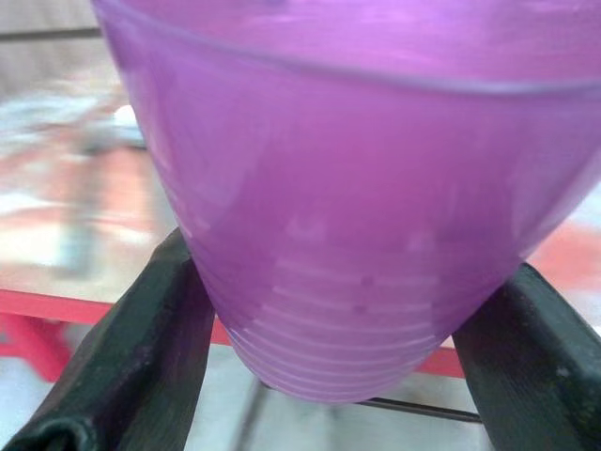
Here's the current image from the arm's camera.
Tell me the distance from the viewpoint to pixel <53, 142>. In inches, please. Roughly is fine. Approx. 12 in.
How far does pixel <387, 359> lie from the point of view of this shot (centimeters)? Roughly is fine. Approx. 7 cm.
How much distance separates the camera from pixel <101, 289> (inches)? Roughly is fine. Approx. 7 in.
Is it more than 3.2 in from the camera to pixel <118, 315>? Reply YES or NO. NO.
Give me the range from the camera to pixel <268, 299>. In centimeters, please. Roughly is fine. Approx. 6 cm.
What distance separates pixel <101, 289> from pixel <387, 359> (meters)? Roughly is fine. Approx. 0.15 m.
